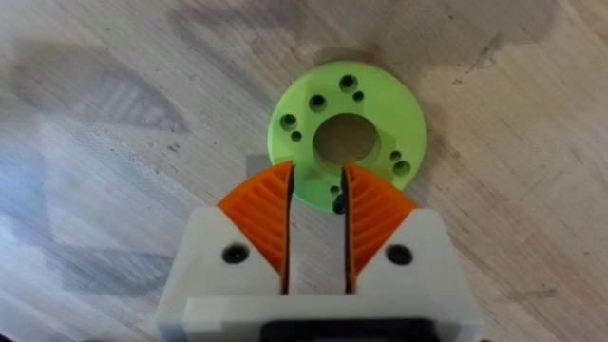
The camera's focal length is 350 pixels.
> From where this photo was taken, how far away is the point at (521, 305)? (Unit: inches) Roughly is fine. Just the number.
10
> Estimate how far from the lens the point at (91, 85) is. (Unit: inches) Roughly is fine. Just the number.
8
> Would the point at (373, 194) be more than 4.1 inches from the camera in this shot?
yes
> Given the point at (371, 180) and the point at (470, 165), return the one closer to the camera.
point at (371, 180)
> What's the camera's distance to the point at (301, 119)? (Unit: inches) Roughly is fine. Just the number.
8
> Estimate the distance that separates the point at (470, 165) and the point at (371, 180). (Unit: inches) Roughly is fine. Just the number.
4
